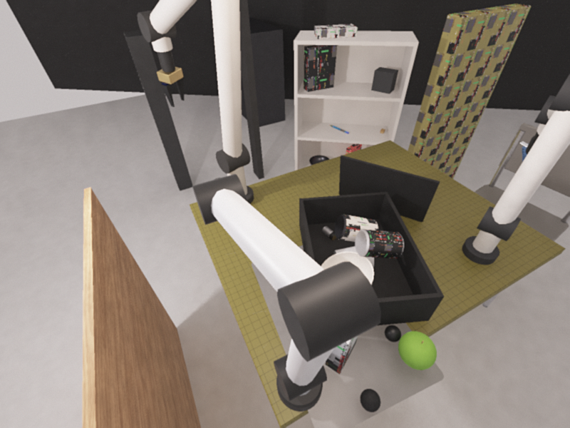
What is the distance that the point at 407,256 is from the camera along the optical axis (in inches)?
33.24

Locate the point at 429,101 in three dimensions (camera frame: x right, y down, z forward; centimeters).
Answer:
(76.7, -59.7, 154.0)

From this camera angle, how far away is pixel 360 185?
1053mm

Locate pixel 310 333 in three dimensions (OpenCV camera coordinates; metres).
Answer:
(0.024, 0.113, 0.274)

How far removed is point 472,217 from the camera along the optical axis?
104.9cm

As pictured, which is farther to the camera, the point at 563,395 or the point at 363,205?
the point at 563,395

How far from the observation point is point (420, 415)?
4.260ft

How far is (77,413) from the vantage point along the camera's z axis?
1.342 meters

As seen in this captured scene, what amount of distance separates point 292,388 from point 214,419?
101.3 centimetres

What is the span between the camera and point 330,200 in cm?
97.3

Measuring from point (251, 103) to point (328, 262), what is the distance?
1.683 metres

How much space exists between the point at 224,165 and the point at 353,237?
0.501 meters

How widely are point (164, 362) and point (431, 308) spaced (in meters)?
0.929

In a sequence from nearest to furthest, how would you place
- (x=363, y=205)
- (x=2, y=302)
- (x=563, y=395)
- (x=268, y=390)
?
(x=268, y=390), (x=363, y=205), (x=563, y=395), (x=2, y=302)

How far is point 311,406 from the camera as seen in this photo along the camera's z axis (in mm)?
622

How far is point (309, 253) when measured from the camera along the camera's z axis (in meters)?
0.796

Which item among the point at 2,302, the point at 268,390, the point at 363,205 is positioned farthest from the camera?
the point at 2,302

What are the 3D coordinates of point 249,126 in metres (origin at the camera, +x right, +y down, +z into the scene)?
(-0.288, -0.714, 2.368)

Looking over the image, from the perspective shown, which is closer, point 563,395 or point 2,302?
point 563,395

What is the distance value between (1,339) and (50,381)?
1.503ft

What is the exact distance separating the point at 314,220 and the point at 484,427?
120.7 cm

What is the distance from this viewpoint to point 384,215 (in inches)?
39.12

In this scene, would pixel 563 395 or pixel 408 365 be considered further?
pixel 563 395
